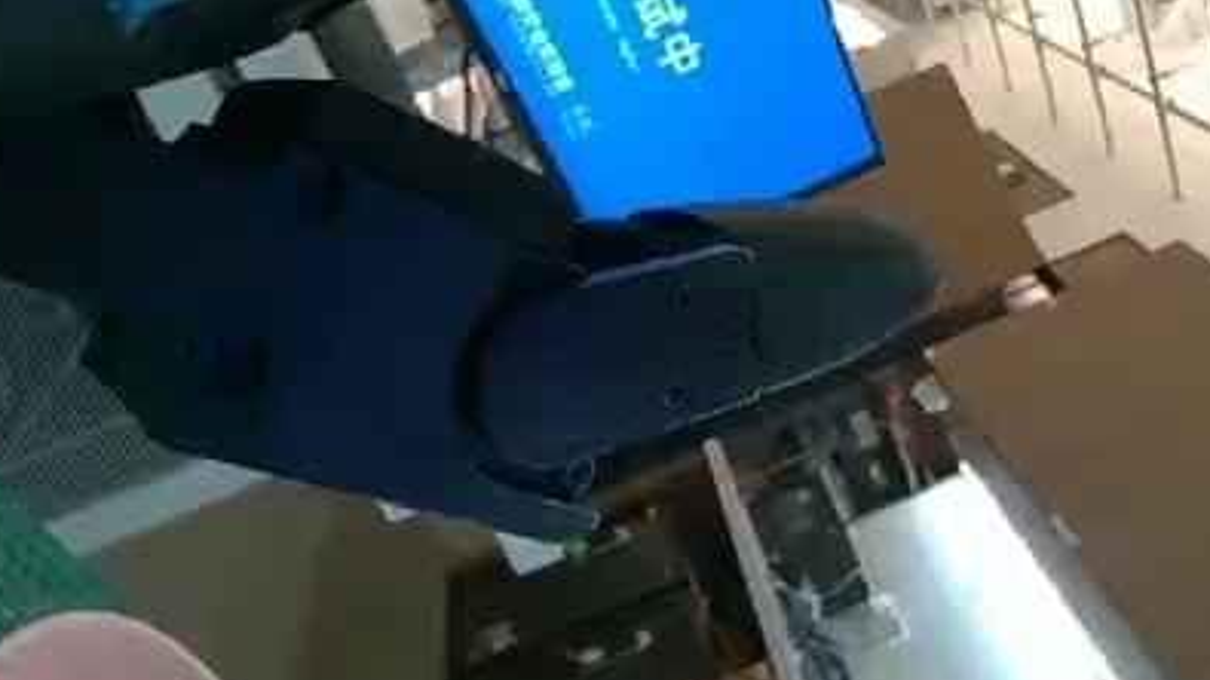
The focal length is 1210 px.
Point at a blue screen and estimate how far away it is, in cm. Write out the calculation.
Location: (669, 68)
Endpoints: (532, 124), (829, 9)
Size in the image = √((829 - 532)² + (124 - 9)²) = 318 px
Actual size ≈ 34.9 cm
Distance = focal length × actual size / size in the image = 1210 × 34.9 / 318 = 132.8 cm
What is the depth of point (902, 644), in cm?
315.1
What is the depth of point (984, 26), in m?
6.16
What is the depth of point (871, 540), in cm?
352.6
